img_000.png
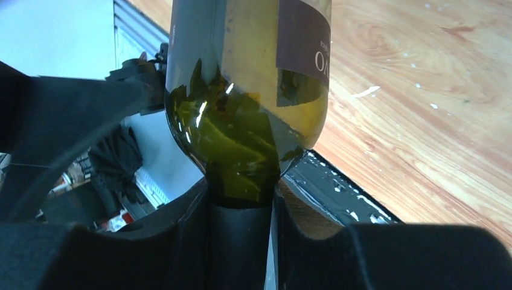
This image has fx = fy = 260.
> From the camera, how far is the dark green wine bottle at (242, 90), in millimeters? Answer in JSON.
{"estimate_mm": 91}
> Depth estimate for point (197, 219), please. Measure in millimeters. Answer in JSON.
{"estimate_mm": 96}
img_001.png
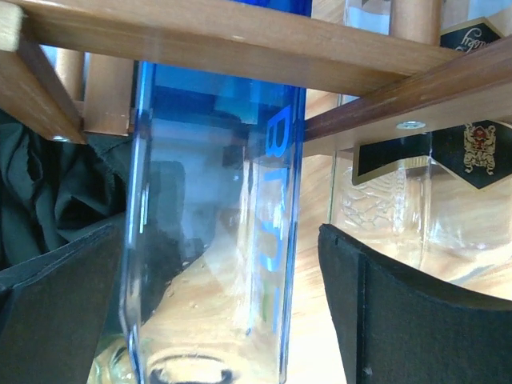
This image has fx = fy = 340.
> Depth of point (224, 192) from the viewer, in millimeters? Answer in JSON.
{"estimate_mm": 123}
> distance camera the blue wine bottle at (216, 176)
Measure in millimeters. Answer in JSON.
{"estimate_mm": 122}
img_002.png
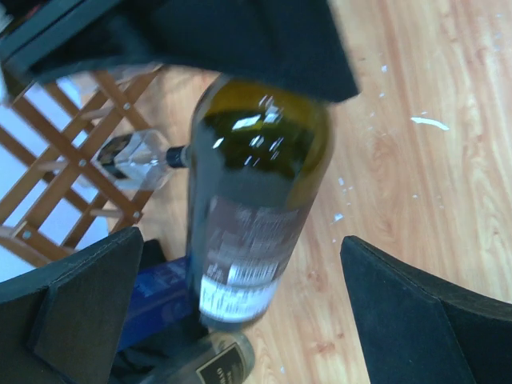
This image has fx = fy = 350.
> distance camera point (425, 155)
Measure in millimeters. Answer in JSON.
{"estimate_mm": 347}
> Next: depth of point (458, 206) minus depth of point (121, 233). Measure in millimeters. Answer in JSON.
{"estimate_mm": 201}
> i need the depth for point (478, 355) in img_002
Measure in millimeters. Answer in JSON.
{"estimate_mm": 63}
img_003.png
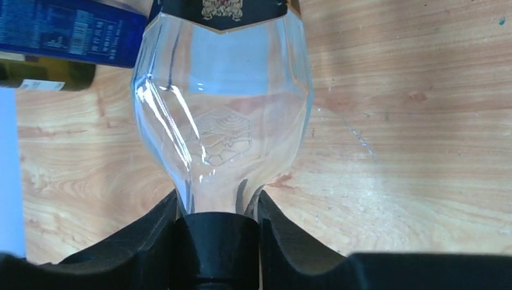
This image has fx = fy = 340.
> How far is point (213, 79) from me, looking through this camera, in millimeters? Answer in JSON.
{"estimate_mm": 121}
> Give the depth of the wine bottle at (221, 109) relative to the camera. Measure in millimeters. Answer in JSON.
{"estimate_mm": 119}
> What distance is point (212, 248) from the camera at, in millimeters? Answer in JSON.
{"estimate_mm": 104}
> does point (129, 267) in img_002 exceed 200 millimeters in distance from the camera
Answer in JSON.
{"estimate": false}
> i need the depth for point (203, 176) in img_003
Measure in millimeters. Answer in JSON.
{"estimate_mm": 115}
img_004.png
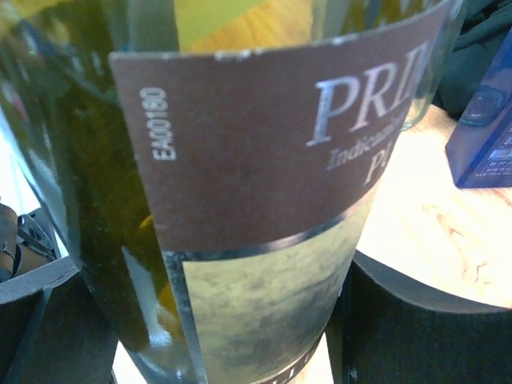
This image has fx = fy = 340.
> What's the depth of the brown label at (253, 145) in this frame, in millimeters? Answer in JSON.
{"estimate_mm": 46}
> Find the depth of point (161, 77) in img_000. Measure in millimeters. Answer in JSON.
{"estimate_mm": 439}
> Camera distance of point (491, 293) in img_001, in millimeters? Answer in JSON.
{"estimate_mm": 217}
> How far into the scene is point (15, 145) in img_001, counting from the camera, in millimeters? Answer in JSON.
{"estimate_mm": 278}
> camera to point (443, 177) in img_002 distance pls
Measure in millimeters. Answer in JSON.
{"estimate_mm": 340}
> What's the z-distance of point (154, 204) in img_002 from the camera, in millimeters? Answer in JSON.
{"estimate_mm": 588}
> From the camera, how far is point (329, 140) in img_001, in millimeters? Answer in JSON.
{"estimate_mm": 124}
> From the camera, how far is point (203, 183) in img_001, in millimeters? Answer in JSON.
{"estimate_mm": 121}
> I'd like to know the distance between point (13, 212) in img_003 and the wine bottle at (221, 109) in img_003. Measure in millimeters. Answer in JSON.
{"estimate_mm": 722}
